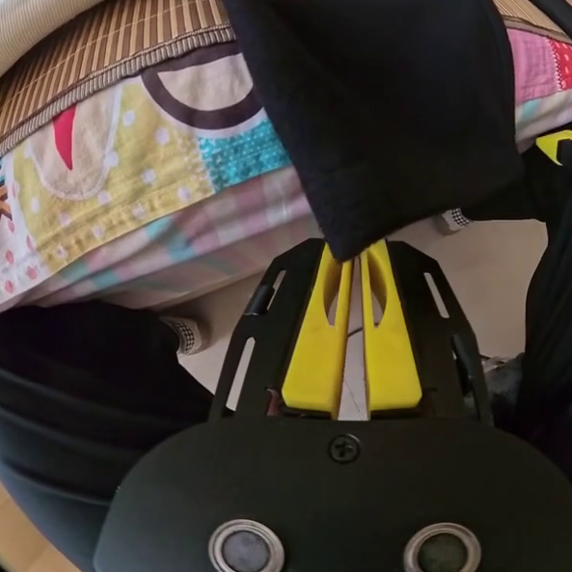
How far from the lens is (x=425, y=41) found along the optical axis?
11.8 centimetres

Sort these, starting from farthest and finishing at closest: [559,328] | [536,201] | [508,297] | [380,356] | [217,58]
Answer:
[508,297] > [536,201] > [559,328] > [217,58] > [380,356]

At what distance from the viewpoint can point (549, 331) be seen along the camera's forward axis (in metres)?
0.213

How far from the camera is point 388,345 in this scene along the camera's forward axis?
0.240ft

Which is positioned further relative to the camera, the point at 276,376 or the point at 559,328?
the point at 559,328

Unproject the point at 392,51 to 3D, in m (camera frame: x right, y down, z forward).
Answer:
(0.060, -0.148, 0.121)

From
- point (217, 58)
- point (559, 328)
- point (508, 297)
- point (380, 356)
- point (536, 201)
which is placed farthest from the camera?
point (508, 297)

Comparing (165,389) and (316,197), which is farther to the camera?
(165,389)

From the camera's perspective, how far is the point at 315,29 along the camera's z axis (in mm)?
117

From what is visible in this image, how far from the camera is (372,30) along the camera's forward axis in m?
0.116

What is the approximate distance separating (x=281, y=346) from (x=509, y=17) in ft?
1.130

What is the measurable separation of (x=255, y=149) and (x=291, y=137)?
3.34 inches

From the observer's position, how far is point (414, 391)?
2.46 inches

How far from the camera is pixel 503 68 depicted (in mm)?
124

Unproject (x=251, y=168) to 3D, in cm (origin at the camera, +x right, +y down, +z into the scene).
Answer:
(-2.3, -6.9, 15.4)

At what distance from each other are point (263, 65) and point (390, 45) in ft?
0.387

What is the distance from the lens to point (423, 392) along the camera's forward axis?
6.2 centimetres

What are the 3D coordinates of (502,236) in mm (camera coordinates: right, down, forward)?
(793, -158, 781)

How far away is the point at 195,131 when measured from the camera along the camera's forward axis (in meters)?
0.134

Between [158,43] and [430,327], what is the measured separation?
8.11 inches

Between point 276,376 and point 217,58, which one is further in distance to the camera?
point 217,58

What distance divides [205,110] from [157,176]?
0.046m

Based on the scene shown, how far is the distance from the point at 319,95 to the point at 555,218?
41.7 centimetres
